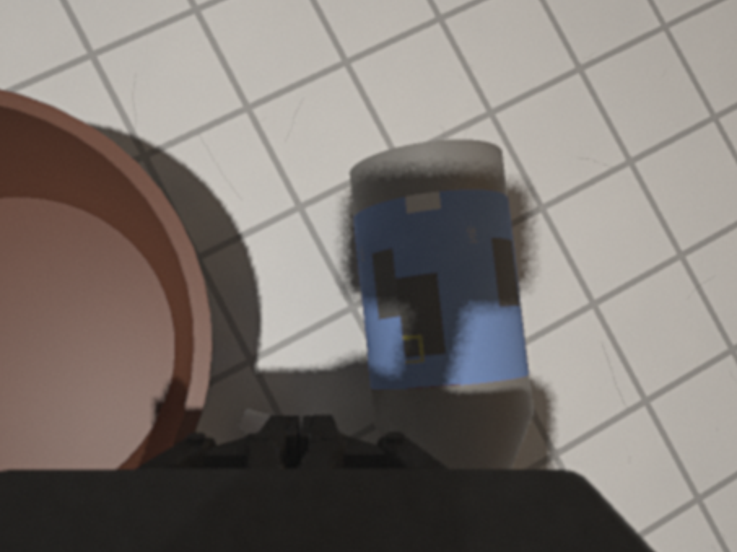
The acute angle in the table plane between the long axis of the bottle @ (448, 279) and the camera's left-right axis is 84°.
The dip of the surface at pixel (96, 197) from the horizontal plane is 72°.
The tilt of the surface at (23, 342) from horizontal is 0°.
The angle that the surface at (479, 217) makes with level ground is 17°.
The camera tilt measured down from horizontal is 77°.
